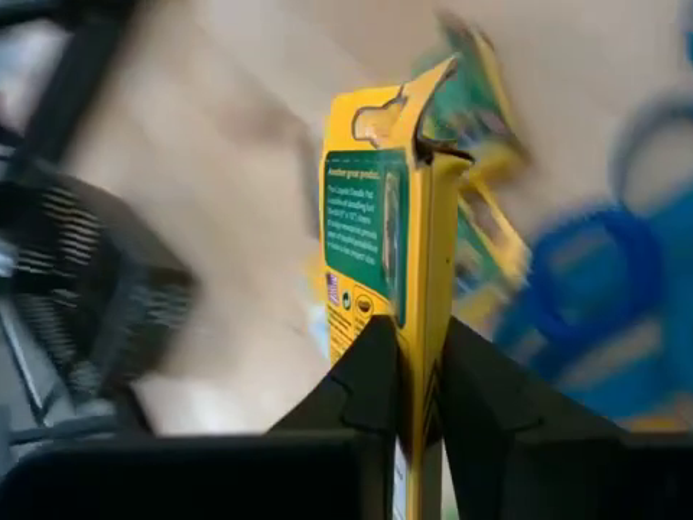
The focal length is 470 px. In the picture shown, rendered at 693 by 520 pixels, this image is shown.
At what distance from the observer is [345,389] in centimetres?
7.0

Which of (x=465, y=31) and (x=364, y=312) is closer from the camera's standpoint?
(x=364, y=312)

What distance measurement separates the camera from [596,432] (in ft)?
0.185

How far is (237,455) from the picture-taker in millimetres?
35

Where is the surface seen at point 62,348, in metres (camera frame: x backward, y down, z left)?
(-0.345, 0.063, 0.202)

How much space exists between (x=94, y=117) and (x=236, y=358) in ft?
0.915

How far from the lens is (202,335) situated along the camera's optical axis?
323 mm

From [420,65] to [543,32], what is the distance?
6.2cm

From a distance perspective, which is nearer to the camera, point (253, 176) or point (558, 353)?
point (558, 353)

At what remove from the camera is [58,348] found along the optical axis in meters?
0.344

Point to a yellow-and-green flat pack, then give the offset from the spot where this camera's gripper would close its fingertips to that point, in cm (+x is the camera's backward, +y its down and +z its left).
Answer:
[380, 231], offset (1.5, -2.4, 1.0)

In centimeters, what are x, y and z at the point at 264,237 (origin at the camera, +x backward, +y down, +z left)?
(-29.8, -1.4, 5.1)

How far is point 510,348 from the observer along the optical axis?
200 mm

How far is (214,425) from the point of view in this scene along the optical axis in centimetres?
30.9

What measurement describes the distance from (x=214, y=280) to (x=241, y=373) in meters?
0.065

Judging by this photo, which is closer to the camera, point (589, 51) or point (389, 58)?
point (589, 51)

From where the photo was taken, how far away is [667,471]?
3.3 cm

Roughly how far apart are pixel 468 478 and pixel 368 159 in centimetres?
6.3
